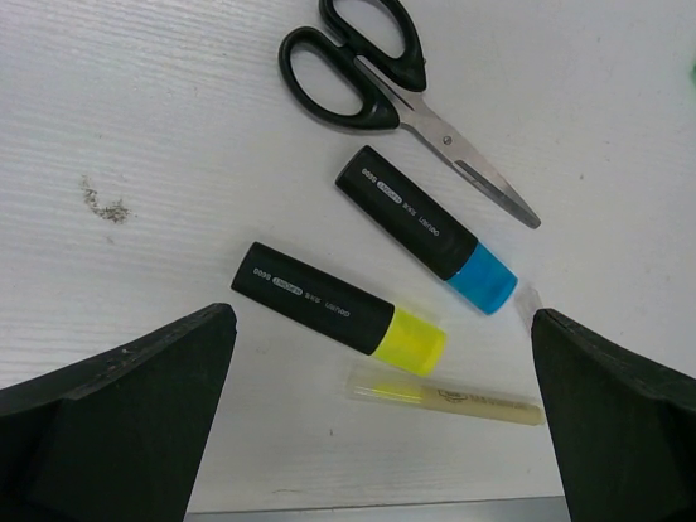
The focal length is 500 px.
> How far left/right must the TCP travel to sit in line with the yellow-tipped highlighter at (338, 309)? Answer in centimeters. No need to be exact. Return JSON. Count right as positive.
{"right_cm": -2}
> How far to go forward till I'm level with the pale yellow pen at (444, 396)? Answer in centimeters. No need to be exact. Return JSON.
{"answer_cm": 3}
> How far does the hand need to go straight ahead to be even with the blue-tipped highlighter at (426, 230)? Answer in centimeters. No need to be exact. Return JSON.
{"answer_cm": 8}
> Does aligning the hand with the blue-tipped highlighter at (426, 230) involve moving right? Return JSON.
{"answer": true}
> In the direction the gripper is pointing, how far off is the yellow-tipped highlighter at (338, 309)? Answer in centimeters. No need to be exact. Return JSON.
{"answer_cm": 4}
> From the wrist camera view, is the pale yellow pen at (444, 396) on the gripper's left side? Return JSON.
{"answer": false}
